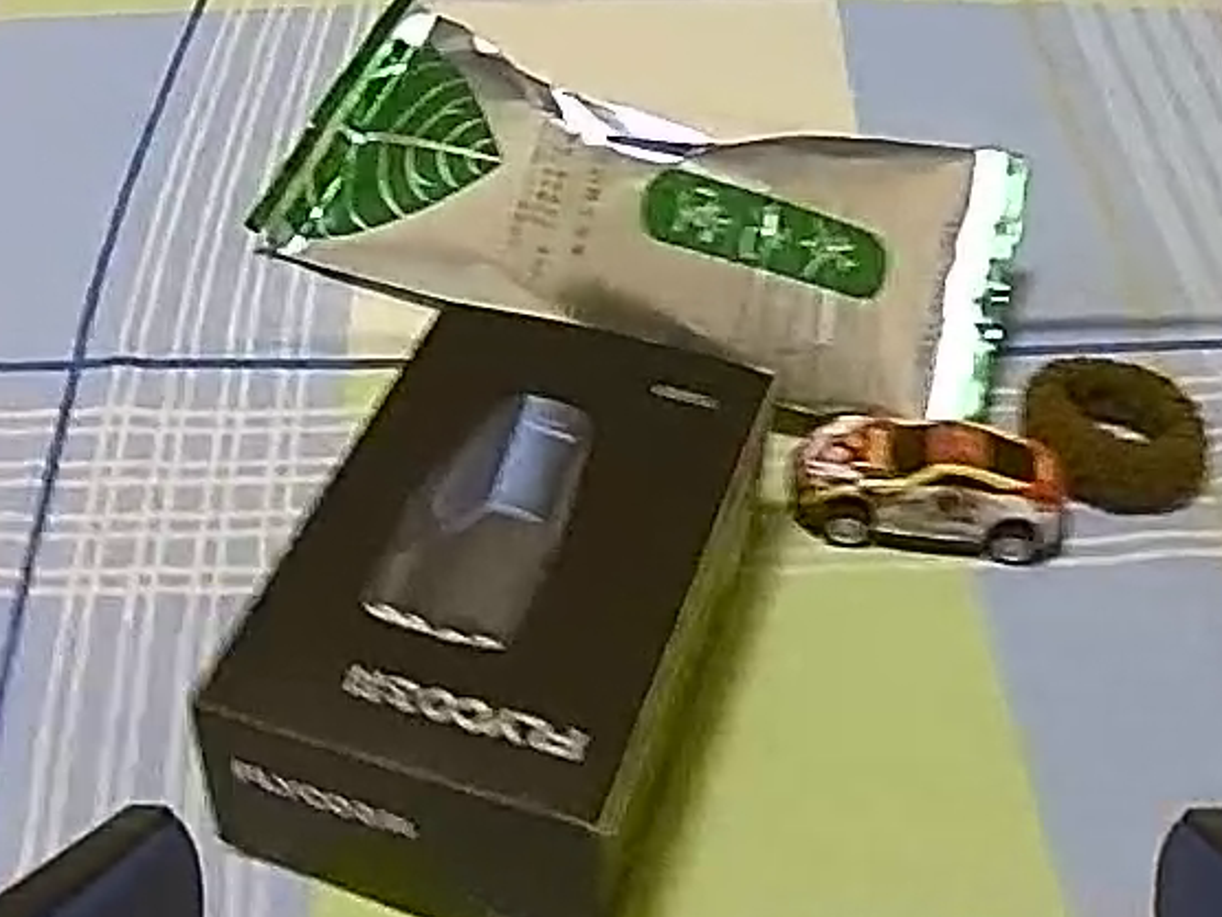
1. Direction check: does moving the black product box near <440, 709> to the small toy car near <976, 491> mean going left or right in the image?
right
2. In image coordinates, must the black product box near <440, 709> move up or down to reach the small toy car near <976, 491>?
up
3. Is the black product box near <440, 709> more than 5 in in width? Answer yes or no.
no
